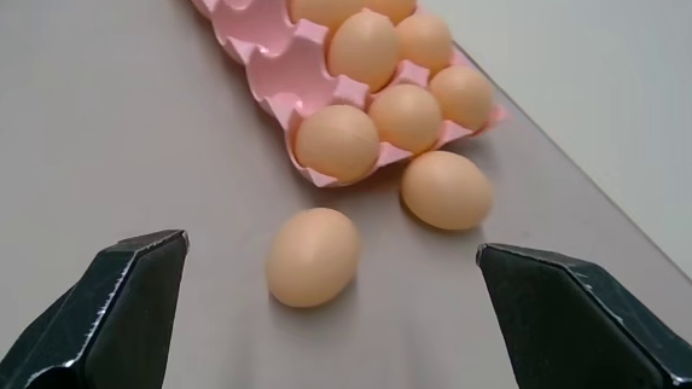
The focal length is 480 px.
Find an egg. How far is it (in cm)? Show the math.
Pixel: (314, 253)
Edges: (274, 296), (349, 221)
Span in pixels = √((349 - 274)² + (296 - 221)²) = 106 px
Physical span ≈ 4.9 cm
Depth = focal length × physical span / span in pixels = 480 × 4.9 / 106 = 22.2 cm
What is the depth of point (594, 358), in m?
0.067
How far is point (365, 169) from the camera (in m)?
0.238
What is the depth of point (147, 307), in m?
0.075
